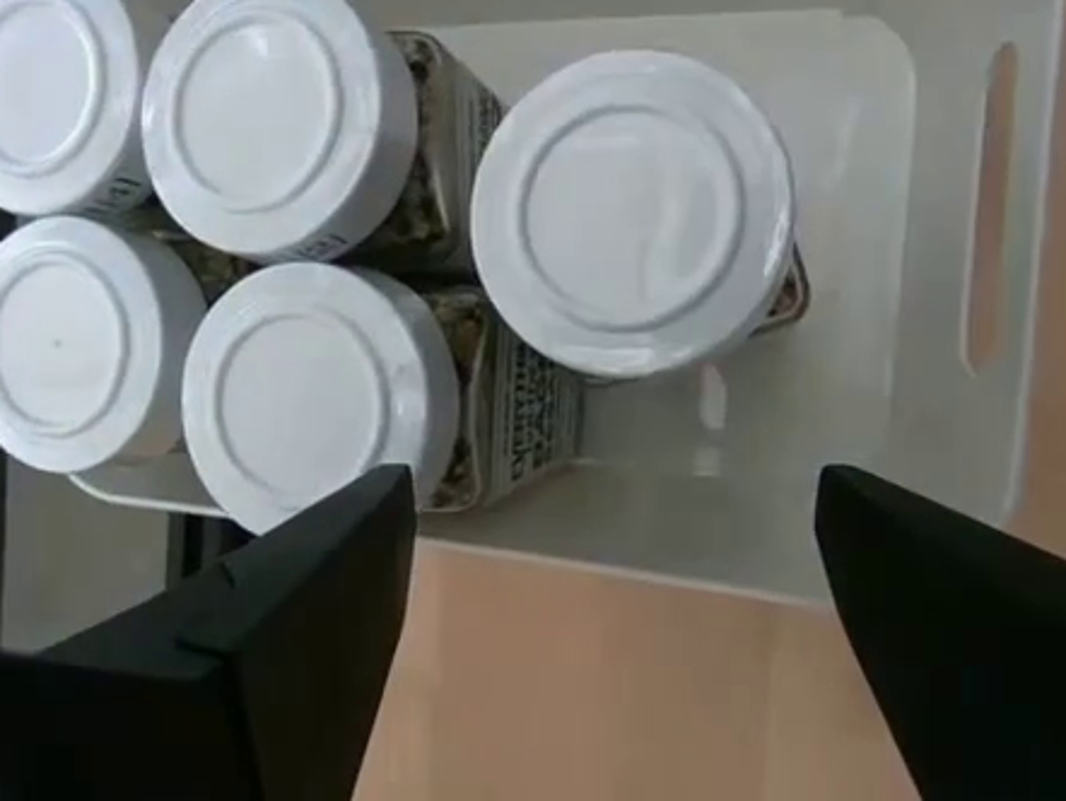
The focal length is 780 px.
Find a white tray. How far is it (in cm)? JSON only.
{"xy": [678, 507], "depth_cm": 21.2}
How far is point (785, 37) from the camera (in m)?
0.201
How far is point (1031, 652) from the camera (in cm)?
6.6
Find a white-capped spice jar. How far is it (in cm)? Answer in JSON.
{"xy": [637, 182], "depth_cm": 10.2}
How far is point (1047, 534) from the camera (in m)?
0.187
